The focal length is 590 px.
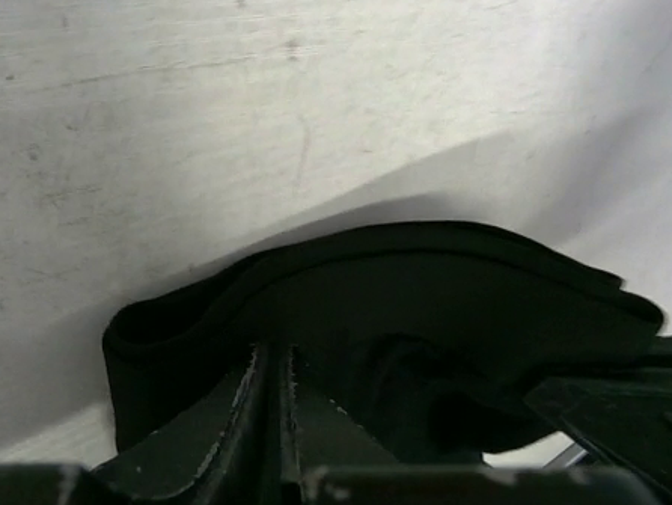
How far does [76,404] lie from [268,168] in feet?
0.236

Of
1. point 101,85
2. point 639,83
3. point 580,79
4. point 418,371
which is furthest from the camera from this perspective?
point 639,83

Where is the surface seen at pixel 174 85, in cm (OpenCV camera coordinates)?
(-3.2, -3.3, 11.6)

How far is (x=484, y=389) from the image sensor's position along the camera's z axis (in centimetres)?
19.4

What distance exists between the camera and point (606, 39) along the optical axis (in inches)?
8.39

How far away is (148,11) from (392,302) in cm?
10.2

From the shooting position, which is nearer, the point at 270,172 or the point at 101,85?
the point at 101,85

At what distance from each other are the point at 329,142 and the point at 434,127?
39mm

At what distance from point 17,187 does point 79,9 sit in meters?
0.033

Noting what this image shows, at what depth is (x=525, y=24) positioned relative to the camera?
180mm

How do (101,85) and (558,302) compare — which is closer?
(101,85)

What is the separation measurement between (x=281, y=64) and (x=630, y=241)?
260 millimetres

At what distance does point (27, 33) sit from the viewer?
3.74 inches

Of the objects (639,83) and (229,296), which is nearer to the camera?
(229,296)

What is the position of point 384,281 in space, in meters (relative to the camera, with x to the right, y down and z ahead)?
(0.014, 0.008, 0.168)

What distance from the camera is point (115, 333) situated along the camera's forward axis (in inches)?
5.02

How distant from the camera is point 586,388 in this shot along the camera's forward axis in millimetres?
169

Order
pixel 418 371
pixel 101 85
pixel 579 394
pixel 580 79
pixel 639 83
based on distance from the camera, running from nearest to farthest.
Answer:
pixel 101 85
pixel 579 394
pixel 418 371
pixel 580 79
pixel 639 83

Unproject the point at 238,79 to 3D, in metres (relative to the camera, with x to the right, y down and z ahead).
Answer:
(-0.020, -0.036, 0.125)

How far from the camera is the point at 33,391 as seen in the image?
12.5 centimetres

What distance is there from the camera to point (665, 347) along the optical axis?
17.3 centimetres

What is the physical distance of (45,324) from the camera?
0.120 metres

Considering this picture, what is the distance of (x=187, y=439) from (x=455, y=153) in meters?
0.131
